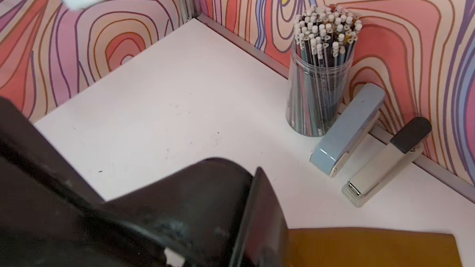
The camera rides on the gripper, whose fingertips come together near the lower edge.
the grey stapler located at [341, 139] L/R of the jaws:
right
TCP to the grey stapler located at [341, 139] along tool axis (centimetres):
32
